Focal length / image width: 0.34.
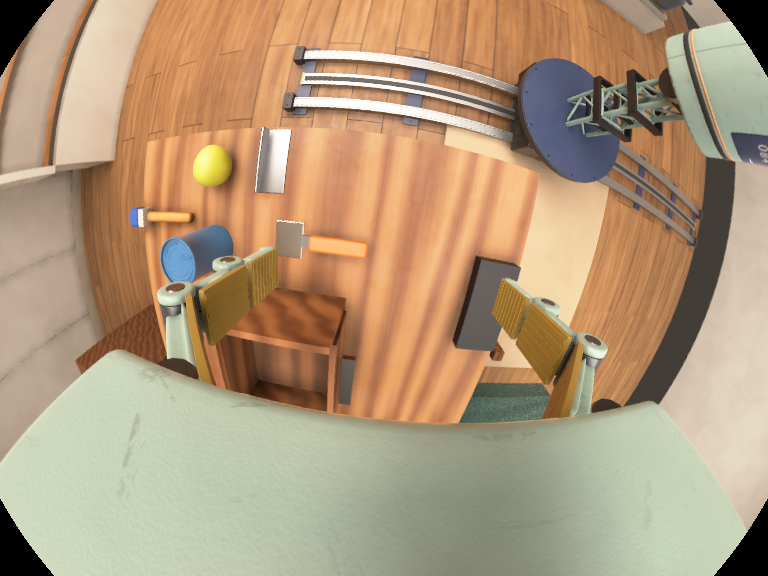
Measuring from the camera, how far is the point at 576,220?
39.13 inches

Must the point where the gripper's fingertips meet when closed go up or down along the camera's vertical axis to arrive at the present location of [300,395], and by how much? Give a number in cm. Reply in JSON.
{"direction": "down", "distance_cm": 17.5}

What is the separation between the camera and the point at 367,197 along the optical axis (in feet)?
1.000

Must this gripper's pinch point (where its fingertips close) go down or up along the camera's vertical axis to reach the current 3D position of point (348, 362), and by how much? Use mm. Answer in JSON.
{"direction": "down", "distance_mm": 95}

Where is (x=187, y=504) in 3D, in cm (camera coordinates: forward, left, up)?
(1.4, 1.9, -2.1)

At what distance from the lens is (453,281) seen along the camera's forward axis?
34.3 centimetres

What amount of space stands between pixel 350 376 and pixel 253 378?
178mm

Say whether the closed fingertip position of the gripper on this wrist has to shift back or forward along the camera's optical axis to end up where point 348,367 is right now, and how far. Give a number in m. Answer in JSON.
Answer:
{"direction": "forward", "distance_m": 0.112}

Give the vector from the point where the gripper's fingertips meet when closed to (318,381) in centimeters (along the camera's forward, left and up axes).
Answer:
(18.8, 10.7, -15.2)

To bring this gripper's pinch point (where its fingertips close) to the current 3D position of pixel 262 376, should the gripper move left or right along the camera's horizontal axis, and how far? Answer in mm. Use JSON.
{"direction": "left", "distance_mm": 205}

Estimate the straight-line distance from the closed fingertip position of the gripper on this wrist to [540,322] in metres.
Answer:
0.112

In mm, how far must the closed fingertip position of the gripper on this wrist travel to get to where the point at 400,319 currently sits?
172

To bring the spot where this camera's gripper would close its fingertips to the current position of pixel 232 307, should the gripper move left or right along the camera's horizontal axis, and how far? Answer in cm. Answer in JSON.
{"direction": "left", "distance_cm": 9.1}

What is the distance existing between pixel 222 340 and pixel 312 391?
180 millimetres

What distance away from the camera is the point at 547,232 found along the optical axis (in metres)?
1.021

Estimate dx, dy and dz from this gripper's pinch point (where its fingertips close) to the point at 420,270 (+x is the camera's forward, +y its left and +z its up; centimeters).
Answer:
(13.8, -4.3, 1.7)

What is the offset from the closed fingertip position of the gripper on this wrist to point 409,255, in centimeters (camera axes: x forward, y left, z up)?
(13.1, -2.8, 3.6)

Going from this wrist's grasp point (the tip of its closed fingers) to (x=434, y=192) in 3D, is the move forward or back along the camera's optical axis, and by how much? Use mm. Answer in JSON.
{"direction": "forward", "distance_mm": 102}

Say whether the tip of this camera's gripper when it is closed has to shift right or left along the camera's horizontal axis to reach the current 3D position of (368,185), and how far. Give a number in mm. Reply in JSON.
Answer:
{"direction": "left", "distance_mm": 23}

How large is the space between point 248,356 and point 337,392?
0.143 meters
